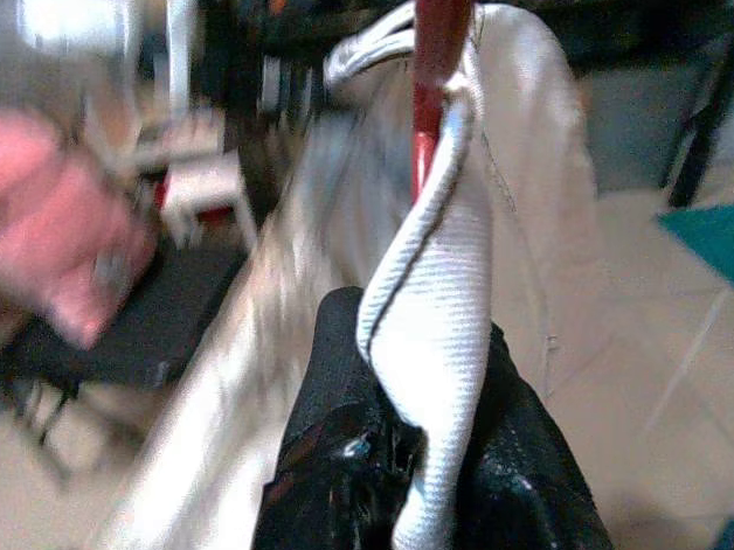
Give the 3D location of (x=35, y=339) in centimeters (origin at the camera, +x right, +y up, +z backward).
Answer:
(-62.0, -12.0, -88.7)

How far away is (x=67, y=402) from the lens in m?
0.889

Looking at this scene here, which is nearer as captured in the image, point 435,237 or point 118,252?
point 435,237

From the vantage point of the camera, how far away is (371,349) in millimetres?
61

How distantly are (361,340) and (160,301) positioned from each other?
947mm

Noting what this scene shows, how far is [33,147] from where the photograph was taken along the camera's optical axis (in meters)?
0.802

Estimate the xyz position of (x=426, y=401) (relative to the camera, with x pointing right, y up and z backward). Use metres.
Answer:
(0.007, -0.016, -0.058)

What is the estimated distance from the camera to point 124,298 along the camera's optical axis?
92.0cm

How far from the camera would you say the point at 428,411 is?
58mm

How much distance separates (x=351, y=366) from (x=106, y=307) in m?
0.940

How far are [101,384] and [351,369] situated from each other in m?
0.902

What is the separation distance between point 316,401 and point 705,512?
1058 mm

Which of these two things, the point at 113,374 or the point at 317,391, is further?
the point at 113,374

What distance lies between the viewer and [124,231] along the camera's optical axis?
90.5cm

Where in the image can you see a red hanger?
(437, 67)

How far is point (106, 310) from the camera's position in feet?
2.867

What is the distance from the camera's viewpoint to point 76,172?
2.754 feet

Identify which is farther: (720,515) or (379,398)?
(720,515)
